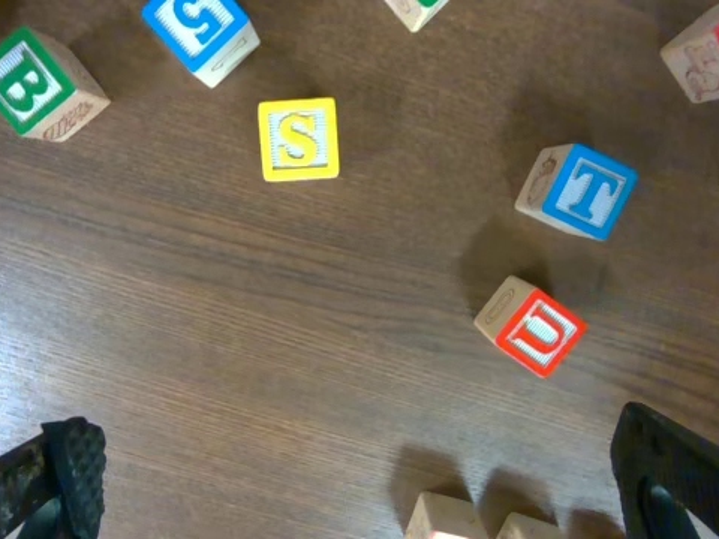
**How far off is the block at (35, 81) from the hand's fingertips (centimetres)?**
Distance from the fingertips to the block at (35, 81): 18.2 cm.

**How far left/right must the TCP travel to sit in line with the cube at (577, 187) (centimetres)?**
With respect to the gripper tips, the lateral displacement of the cube at (577, 187) is 9.5 cm to the right.

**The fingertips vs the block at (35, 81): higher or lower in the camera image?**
The fingertips are lower in the camera image.

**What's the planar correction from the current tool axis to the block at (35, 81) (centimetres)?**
In the gripper frame, pointing the fingers straight at the block at (35, 81) calls for a shift of 11.8 cm to the left and 5.6 cm up.

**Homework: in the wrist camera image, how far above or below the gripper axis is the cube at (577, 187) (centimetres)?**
In the tool frame, the up-or-down offset from the tool line to the cube at (577, 187) is 1.6 cm up.

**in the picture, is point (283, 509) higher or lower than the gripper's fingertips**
Point (283, 509) is lower in the picture.

